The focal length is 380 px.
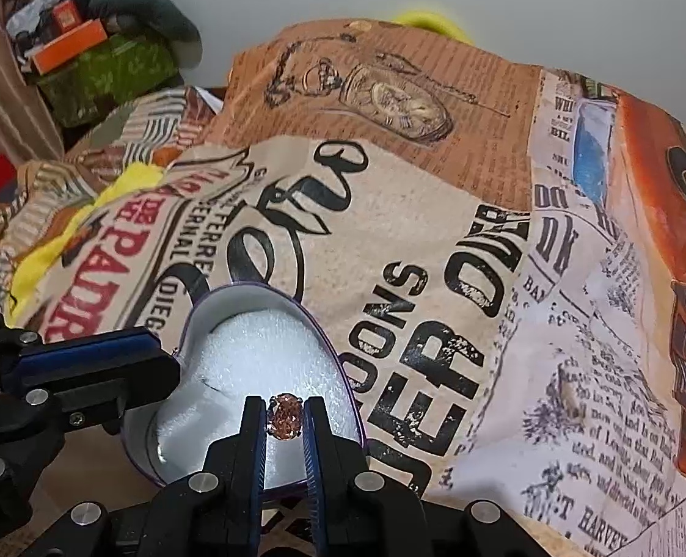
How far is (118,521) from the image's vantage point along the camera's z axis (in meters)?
0.056

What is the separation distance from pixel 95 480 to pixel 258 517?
13.0cm

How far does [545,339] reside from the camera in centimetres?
19.4

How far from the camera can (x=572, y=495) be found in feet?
0.390

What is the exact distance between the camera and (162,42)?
4.046ft

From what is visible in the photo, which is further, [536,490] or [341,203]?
[341,203]

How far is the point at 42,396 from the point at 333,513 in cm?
8.2

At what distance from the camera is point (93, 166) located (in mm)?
747

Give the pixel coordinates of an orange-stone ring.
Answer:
(285, 415)

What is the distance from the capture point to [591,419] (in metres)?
0.145

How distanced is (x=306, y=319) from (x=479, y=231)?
0.481 feet

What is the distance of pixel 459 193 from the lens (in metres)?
0.279

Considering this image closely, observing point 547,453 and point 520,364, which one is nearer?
point 547,453

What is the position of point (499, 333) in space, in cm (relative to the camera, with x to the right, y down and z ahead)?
(8.8, 2.8, 19.5)

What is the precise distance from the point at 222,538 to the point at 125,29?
159.1cm

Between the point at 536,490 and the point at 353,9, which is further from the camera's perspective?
the point at 353,9

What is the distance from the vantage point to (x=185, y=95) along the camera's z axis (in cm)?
78.2

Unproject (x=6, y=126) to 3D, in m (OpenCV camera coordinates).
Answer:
(-1.379, -0.721, 1.036)
